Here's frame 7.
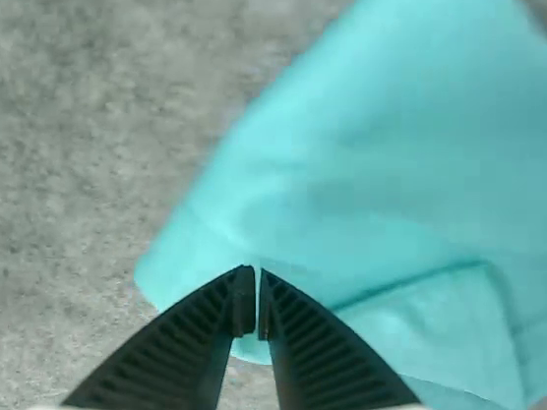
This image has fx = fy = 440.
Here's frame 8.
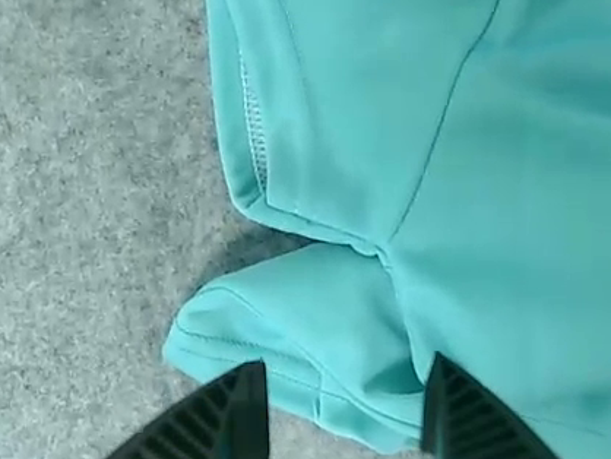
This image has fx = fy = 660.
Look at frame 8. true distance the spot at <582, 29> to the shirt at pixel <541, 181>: 4.8 cm
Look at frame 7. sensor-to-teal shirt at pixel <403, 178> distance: 14.7 cm
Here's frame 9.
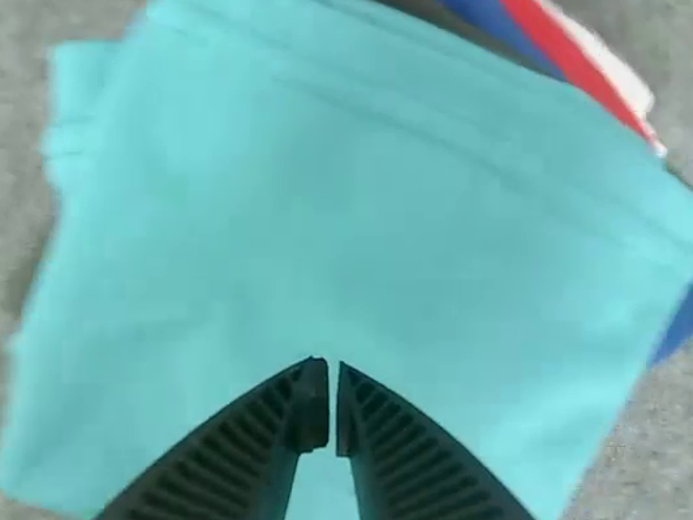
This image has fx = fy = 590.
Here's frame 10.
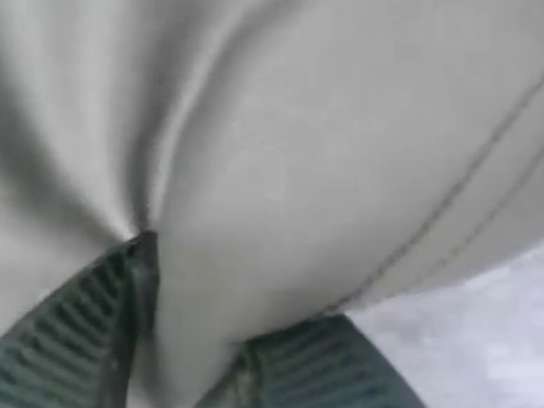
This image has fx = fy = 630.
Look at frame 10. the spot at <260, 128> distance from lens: 13.8 cm
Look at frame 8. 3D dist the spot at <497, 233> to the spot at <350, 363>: 5.7 cm
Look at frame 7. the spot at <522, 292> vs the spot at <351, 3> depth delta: 2.7 cm
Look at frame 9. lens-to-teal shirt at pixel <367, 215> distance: 17.8 cm
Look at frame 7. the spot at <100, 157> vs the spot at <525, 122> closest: the spot at <525, 122>
